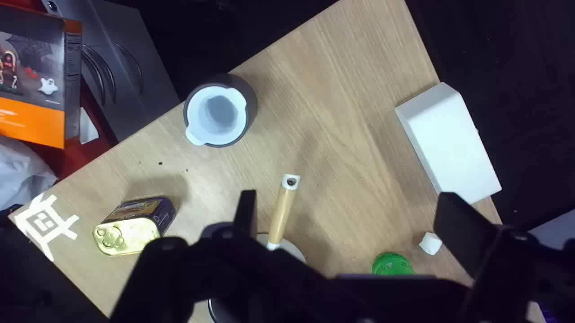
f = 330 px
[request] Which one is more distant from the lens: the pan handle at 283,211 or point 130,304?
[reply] The pan handle at 283,211.
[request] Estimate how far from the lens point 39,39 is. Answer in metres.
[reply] 0.623 metres.
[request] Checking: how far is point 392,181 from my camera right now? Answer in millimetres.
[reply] 553 millimetres.
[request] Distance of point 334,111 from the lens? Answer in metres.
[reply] 0.513 metres.
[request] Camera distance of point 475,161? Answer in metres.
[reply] 0.477 metres.
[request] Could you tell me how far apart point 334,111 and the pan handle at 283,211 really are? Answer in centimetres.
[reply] 17.6 centimetres.
